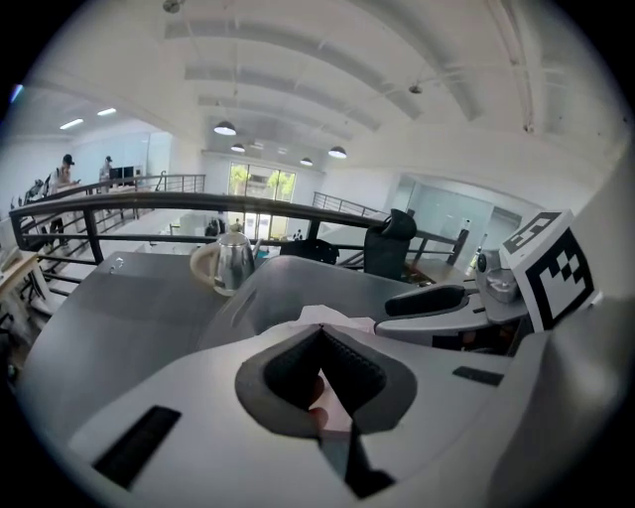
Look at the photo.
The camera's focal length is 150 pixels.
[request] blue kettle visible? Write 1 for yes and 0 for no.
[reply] 0
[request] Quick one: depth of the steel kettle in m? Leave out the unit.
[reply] 0.424
